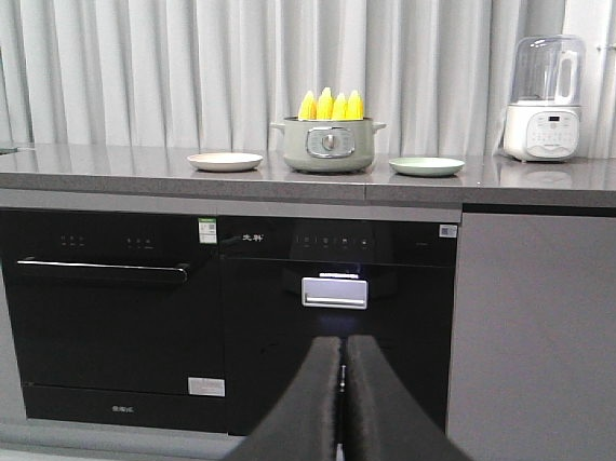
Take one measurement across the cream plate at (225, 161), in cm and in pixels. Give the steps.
Actual span: about 17.8 cm
Edges: (189, 161), (259, 161)
Span in pixels = 259 - 189 = 70 px
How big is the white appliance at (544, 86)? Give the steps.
Actual span: about 35.9 cm
Edges: (540, 160), (547, 37)
Span in pixels = sqrt((547 - 540)^2 + (160 - 37)^2) = 123 px
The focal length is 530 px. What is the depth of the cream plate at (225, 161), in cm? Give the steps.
Depth = focal length * actual span / span in pixels = 530 * 17.8 / 70 = 134.8 cm
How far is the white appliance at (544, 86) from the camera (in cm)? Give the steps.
Depth = focal length * actual span / span in pixels = 530 * 35.9 / 123 = 154.7 cm
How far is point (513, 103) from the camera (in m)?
1.65
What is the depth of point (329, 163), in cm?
132.9
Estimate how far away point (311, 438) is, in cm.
7.6
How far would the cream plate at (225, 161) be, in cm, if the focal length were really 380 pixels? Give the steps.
Depth = focal length * actual span / span in pixels = 380 * 17.8 / 70 = 96.6 cm
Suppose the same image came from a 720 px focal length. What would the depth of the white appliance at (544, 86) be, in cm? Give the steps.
Depth = focal length * actual span / span in pixels = 720 * 35.9 / 123 = 210.1 cm
